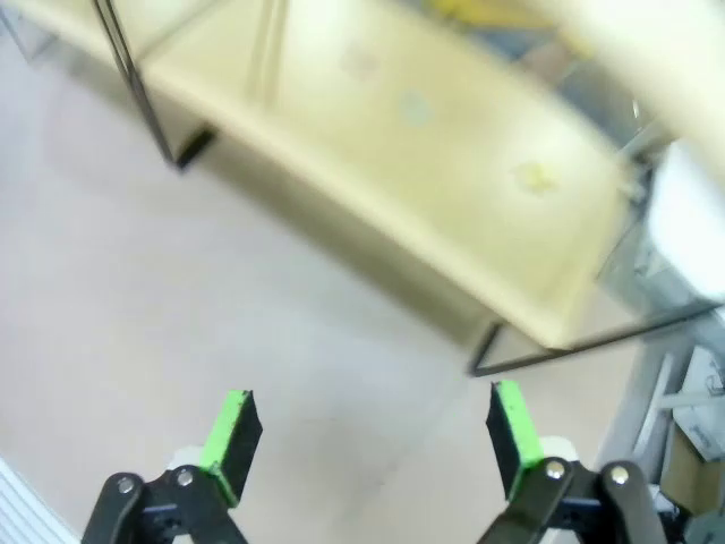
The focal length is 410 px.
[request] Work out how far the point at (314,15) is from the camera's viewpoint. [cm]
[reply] 30.2 cm
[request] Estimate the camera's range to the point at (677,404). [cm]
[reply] 121.3 cm
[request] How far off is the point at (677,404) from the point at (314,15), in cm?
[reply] 171.6 cm
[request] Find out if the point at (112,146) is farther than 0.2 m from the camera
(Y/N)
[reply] Y
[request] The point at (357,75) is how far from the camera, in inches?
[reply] 11.3 in
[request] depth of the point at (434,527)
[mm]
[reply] 362 mm
